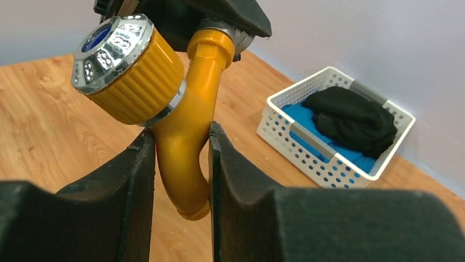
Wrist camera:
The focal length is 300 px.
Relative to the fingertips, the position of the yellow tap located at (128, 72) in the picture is higher.
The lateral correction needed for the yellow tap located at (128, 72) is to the left.
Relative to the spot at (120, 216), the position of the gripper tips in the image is higher.
